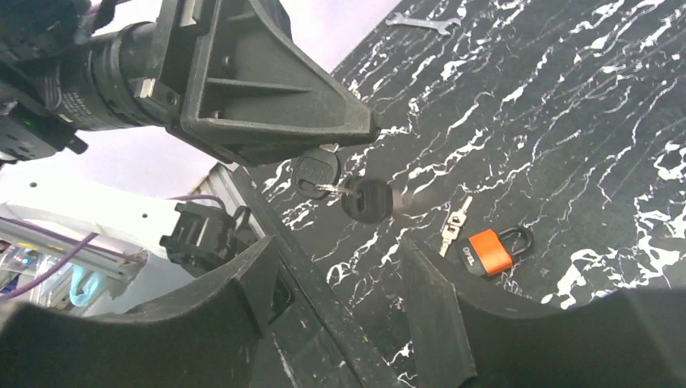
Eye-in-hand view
Along the gripper's forward direction, how far do the fingertips have left to the padlock?
Answer:
9.4 cm
Would moving the gripper 1 cm in its pointing direction leave it still before the key at x=315, y=175? (Y/N)
Answer:
Y
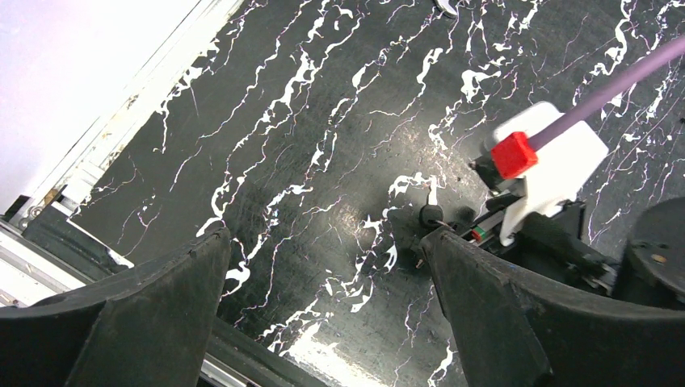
Along the gripper's forward direction, how far do the fingertips have left to the key at x=431, y=210?
Answer:
13.9 cm
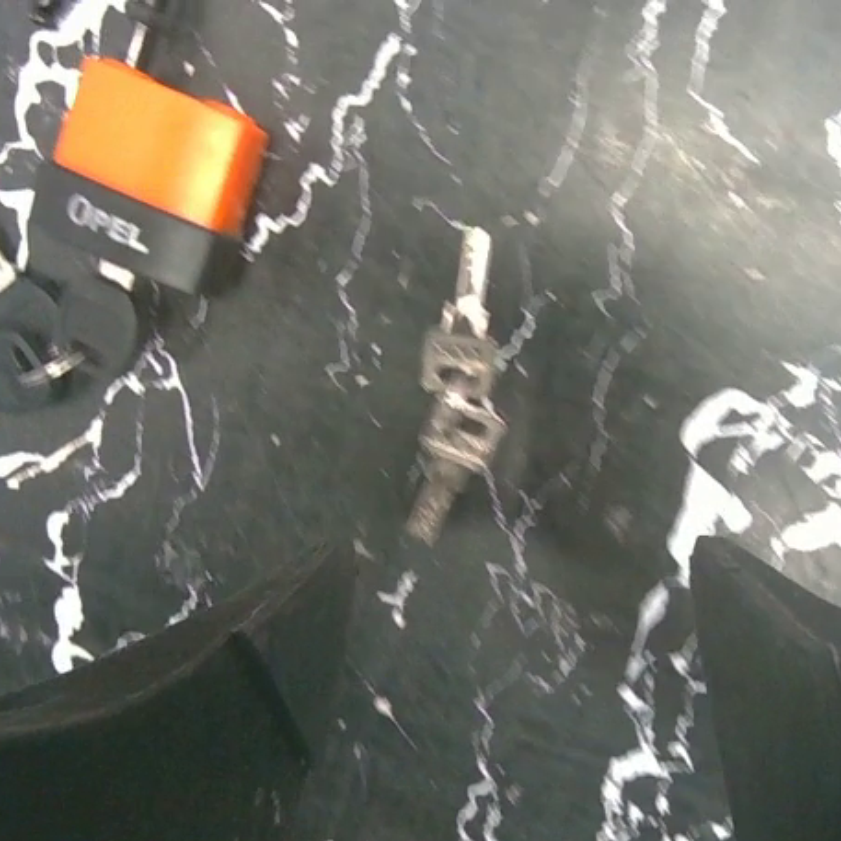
Along the gripper's forward direction, how far do the fingertips have left to the small orange padlock?
Answer:
7.8 cm
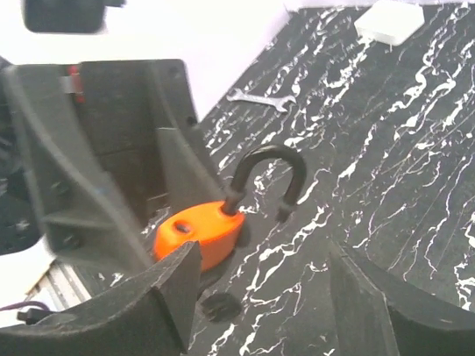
Along the gripper's forward direction, how far do the fingertips have left to the small orange padlock at x=207, y=224?
Answer:
2.1 cm
